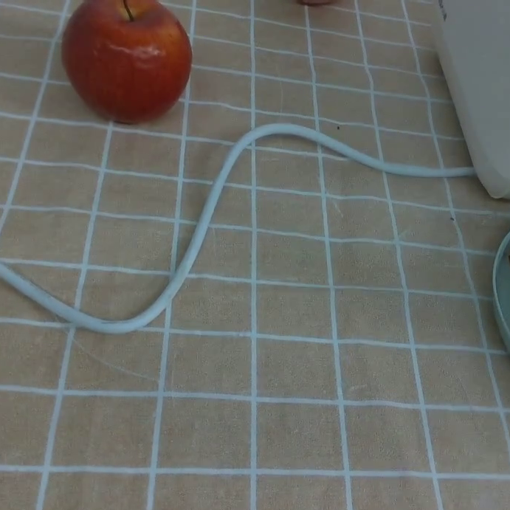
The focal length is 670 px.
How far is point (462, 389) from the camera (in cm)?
39.0
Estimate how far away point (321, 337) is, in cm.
38.6
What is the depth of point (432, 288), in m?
0.426
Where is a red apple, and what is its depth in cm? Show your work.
Location: (125, 41)
Opposite edges: (62, 61), (191, 61)
Span in the image = 191 - 62 = 129 px
Real span ≈ 7.7 cm
Depth = focal length * real span / span in the image = 670 * 7.7 / 129 = 40.0 cm
